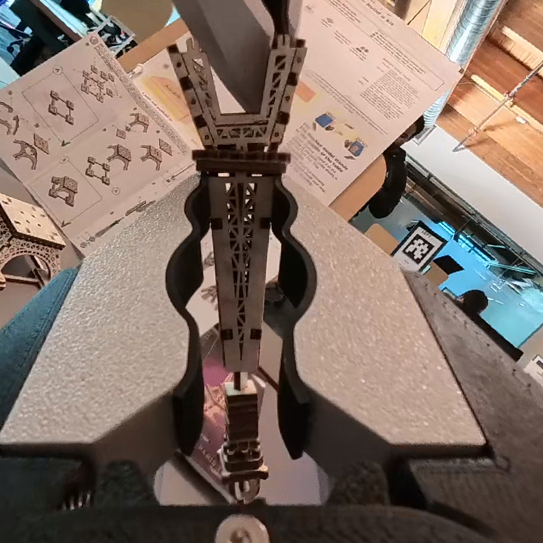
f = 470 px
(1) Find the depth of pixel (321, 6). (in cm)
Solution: 63.6 cm
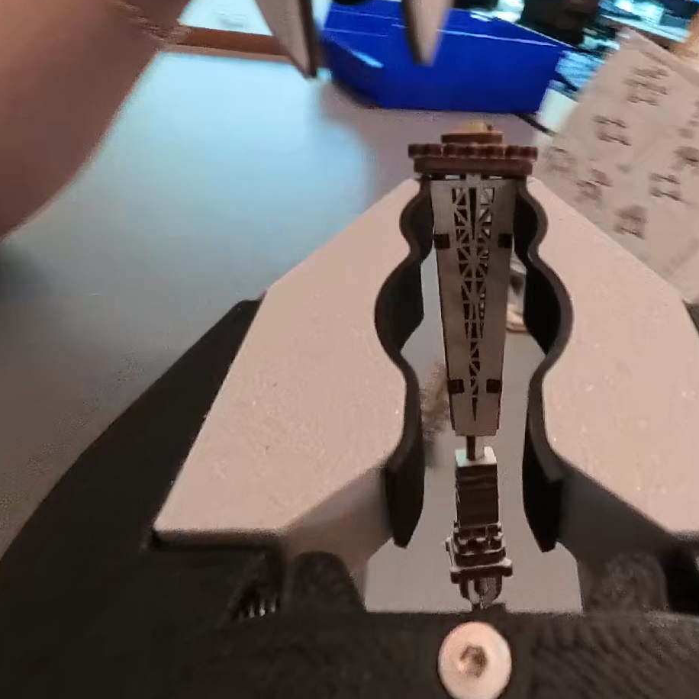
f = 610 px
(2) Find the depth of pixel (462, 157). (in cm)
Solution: 12.2 cm
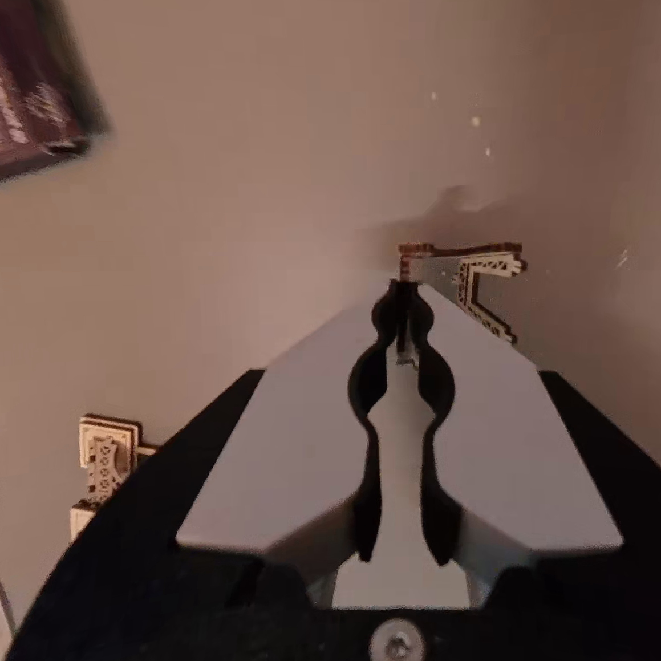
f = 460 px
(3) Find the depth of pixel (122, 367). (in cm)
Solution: 21.6 cm
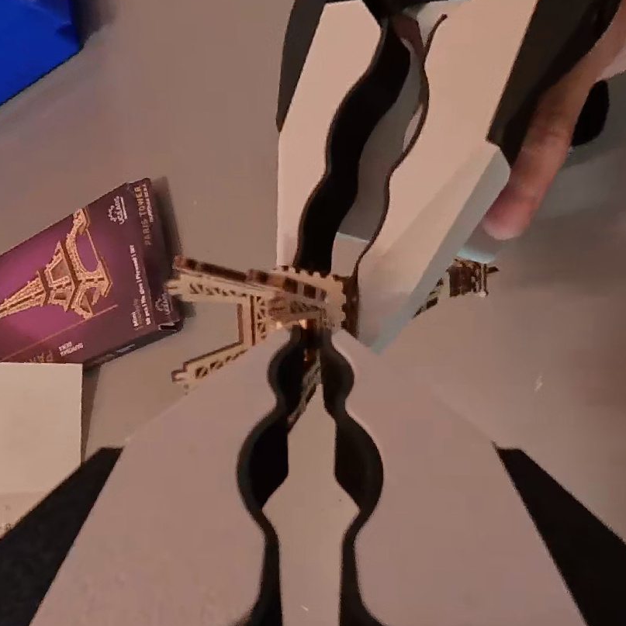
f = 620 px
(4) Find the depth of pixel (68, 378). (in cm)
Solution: 39.5 cm
